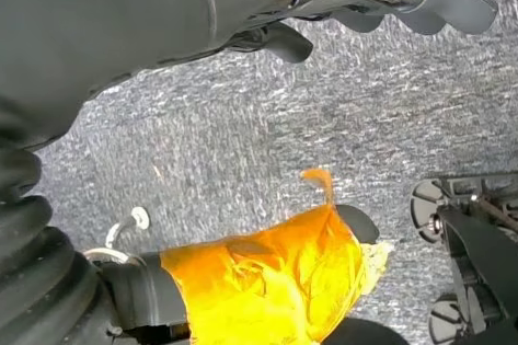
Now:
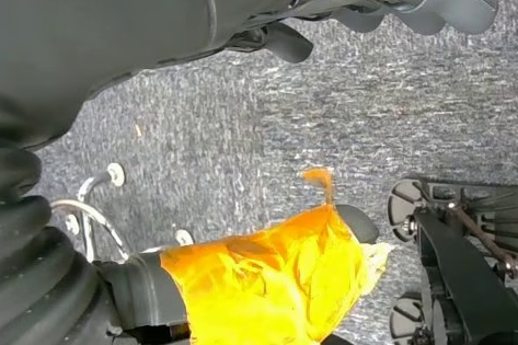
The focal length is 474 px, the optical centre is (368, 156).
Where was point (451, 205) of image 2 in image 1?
[474, 197]
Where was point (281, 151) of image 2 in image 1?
[298, 170]
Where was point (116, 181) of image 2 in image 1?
[141, 224]
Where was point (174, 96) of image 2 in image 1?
[187, 132]
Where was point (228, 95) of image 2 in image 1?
[239, 123]
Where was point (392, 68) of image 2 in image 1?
[395, 71]
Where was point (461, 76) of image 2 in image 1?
[465, 68]
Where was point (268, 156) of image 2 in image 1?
[286, 177]
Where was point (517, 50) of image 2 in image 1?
[517, 34]
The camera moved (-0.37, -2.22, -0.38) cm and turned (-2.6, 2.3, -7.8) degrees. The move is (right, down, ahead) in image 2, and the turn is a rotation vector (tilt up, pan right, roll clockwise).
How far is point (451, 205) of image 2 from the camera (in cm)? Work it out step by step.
In image 1: (474, 197)
Lens distortion: small
With the camera's turn undone = (474, 197) rotated by (2.6, -2.3, 7.8) degrees = (449, 188)
Parallax in y = 188 - 205 = -17 px
Pixels from centre = 188 - 156 = 32 px
Depth = (focal length * move down - pixels from centre * move ahead) / parallax = (474 * (-2.22) - 32 * (-0.38)) / (-17) = (-1052.28 - (-12.16)) / (-17) = -1040.12 / (-17) = 61.2 cm
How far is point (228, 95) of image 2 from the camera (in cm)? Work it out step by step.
In image 1: (239, 123)
Lens distortion: small
With the camera's turn undone = (239, 123) rotated by (2.6, -2.3, 7.8) degrees = (225, 82)
Parallax in y = 82 - 95 = -13 px
Pixels from centre = 82 - 156 = -74 px
Depth = (focal length * move down - pixels from centre * move ahead) / parallax = (474 * (-2.22) - (-74) * (-0.38)) / (-13) = (-1052.28 - 28.12) / (-13) = -1080.4 / (-13) = 83.1 cm
